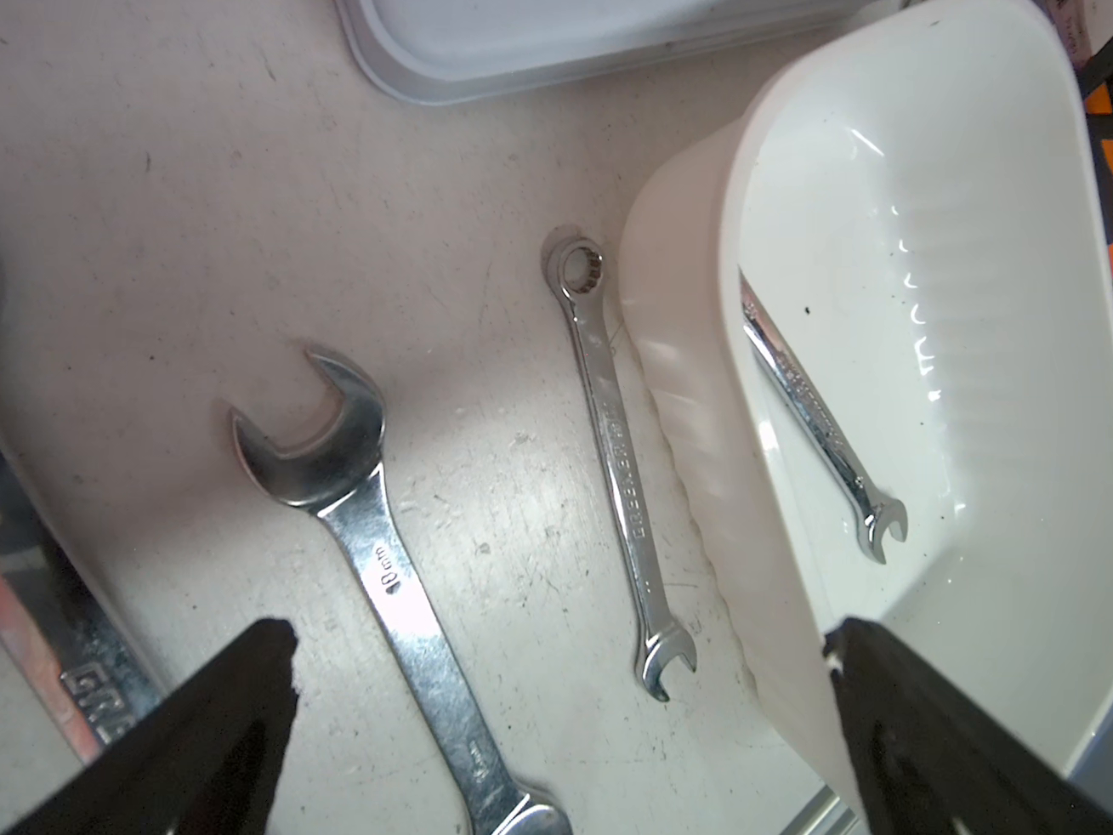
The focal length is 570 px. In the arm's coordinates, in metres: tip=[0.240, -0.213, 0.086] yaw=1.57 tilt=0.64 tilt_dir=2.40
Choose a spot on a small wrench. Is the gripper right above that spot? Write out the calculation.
Small wrench: at (666, 643)
Going straight down, the gripper lands at: (443, 519)
Error right in the image ≈ 0.076 m
Error up in the image ≈ -0.050 m
Image right, in the arm's axes = (cos(yaw), sin(yaw)) = (cos(1.57), sin(1.57)) = (0.001, 1.000)
Image up, in the arm's axes = (-sin(yaw), cos(yaw)) = (-1.000, 0.001)
Move = error right × image right + error up × image up = 0.076 × (0.001, 1.000) + (-0.050) × (-1.000, 0.001) = (0.050, 0.076) m
New position = tip + move = (0.240, -0.213) + (0.050, 0.076) = (0.290, -0.137) m
Length of the move = √(0.050² + 0.076²) = 0.091 m
Lined up (within 0.02 m)? 0.091 ≥ 0.02, so no
